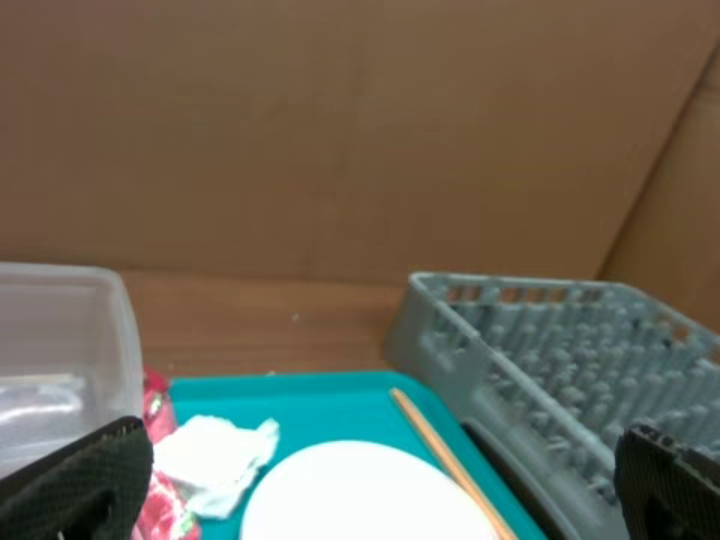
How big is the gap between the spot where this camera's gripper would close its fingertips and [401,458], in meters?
0.343

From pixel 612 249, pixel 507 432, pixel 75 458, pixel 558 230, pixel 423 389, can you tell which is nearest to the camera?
pixel 75 458

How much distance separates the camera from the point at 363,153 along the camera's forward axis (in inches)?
26.34

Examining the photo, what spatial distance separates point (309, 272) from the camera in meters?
0.723

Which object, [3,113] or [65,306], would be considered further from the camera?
[3,113]

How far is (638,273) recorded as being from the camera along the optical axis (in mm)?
992

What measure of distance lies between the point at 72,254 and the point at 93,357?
0.742ft

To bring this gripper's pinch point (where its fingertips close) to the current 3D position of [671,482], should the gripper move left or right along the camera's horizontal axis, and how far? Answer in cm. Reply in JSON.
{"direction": "right", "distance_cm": 4.6}

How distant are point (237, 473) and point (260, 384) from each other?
4.80 inches

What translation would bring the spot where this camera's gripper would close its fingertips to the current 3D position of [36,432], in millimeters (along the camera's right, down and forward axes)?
(-237, 84, 266)

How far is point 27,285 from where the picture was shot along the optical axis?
365mm

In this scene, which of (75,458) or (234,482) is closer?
(75,458)

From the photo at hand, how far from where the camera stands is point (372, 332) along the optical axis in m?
0.644

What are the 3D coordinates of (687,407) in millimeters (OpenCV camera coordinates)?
(463, 194, 658)

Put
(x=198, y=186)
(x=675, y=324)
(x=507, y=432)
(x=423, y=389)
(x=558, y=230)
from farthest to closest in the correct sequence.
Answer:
(x=558, y=230) → (x=675, y=324) → (x=198, y=186) → (x=423, y=389) → (x=507, y=432)

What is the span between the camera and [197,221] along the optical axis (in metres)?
0.620

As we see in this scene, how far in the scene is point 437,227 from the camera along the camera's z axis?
0.782m

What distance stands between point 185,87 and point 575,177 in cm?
66.1

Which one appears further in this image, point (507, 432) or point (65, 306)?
point (507, 432)

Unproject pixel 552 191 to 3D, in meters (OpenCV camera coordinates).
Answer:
(0.344, -0.141, 0.852)

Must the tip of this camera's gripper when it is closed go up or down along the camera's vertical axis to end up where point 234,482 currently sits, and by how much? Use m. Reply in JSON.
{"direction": "down", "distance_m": 0.114}

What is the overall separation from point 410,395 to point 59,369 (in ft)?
1.066

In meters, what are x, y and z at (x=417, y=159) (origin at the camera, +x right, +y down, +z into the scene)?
(0.085, -0.161, 0.708)

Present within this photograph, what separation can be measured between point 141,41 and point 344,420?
0.434 meters

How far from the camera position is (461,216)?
31.21 inches

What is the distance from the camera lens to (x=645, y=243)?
98.2 centimetres

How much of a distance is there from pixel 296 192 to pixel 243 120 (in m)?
0.115
